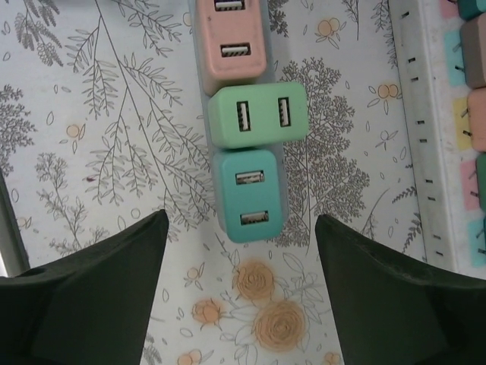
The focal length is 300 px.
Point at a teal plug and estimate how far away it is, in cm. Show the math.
Position in the image: (247, 186)
Edge pixels: (243, 151), (252, 240)
Size in pixels = √((252 − 243)² + (240 − 151)²) = 89 px
Actual size ≈ 4.0 cm
Distance = focal length × actual size ÷ size in pixels = 300 × 4.0 ÷ 89 = 13.5 cm
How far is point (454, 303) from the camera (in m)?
0.05
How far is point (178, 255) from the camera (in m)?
0.20
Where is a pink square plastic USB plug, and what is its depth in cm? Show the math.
Position in the image: (228, 26)
Edge pixels: (198, 48), (264, 40)
Size in pixels = √((264 − 198)² + (48 − 40)²) = 66 px
Actual size ≈ 2.8 cm
Distance = focal length × actual size ÷ size in pixels = 300 × 2.8 ÷ 66 = 12.7 cm
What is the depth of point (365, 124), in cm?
21.5
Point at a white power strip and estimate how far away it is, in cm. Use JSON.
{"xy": [427, 41], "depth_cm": 18.5}
